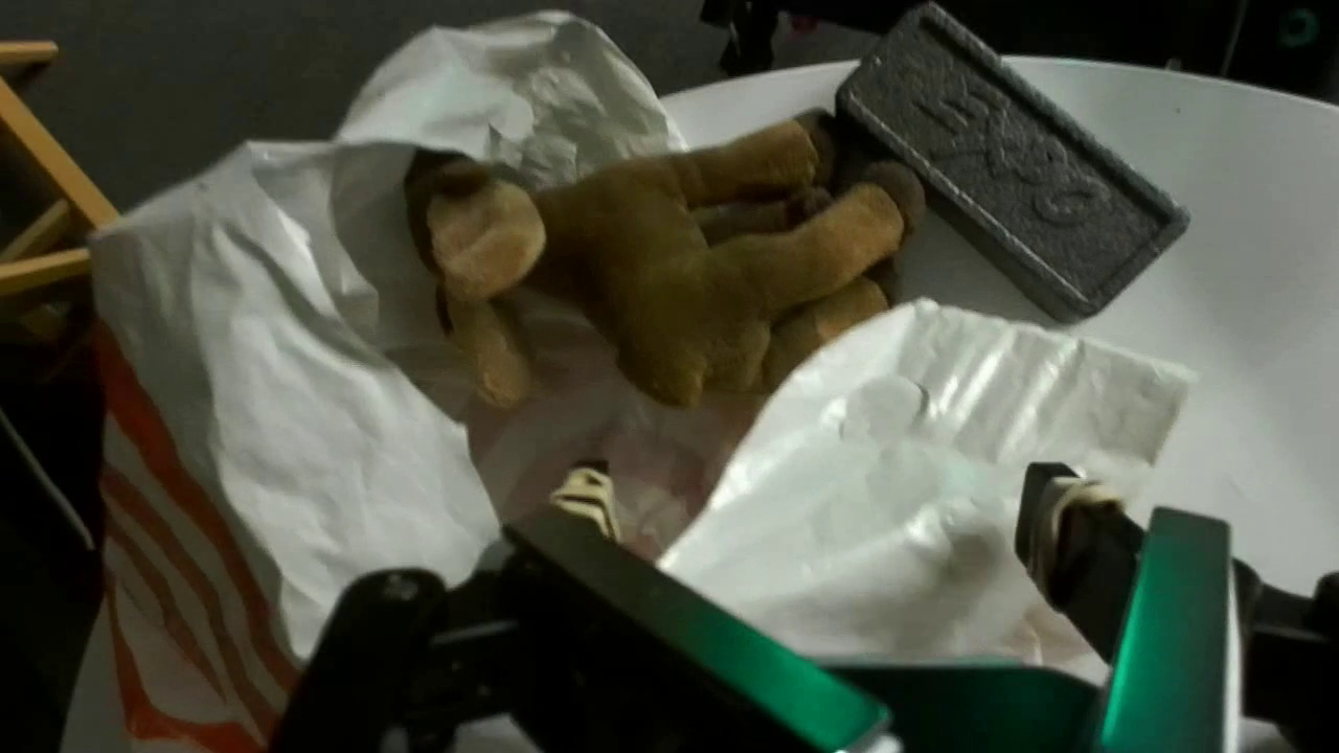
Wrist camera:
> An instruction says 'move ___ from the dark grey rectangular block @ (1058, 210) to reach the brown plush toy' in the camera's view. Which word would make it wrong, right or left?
Right.
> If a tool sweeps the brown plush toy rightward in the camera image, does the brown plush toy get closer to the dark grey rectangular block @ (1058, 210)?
Yes.
